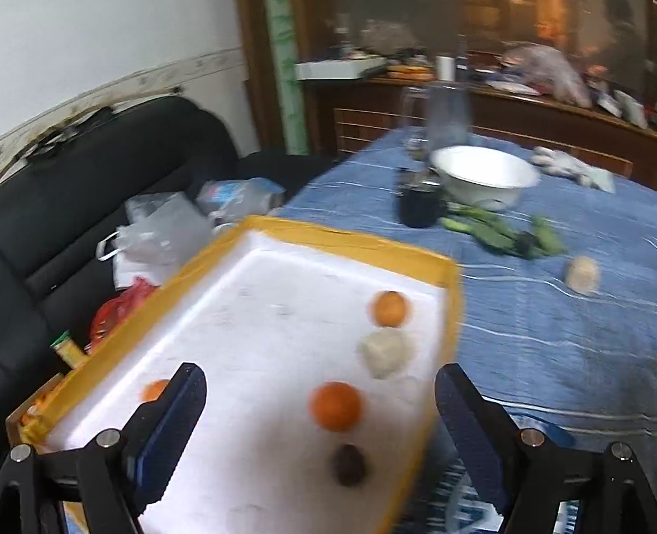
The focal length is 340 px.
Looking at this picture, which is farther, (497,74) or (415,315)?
(497,74)

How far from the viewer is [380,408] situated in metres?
0.21

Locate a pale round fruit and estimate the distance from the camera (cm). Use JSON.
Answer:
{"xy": [386, 352], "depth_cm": 21.6}

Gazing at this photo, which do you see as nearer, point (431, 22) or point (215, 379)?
point (215, 379)

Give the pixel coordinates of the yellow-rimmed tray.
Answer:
[447, 287]

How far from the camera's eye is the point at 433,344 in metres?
0.25

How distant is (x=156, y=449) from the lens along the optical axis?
6.7 centimetres

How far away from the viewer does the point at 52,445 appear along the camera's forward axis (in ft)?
0.51

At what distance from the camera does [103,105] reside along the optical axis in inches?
31.88

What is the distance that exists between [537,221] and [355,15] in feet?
3.36

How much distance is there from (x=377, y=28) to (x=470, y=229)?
964 mm

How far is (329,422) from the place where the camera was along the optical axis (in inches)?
7.22

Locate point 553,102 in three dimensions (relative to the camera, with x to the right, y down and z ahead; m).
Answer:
(0.561, -0.411, 0.652)

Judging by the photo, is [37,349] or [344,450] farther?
[37,349]

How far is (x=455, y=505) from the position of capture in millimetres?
151

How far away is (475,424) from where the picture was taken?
3.00 inches

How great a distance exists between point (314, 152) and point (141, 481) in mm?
1210

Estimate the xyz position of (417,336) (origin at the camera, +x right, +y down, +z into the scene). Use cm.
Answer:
(6.7, 5.3, 25.3)

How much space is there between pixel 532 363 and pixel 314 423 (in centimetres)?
16.6
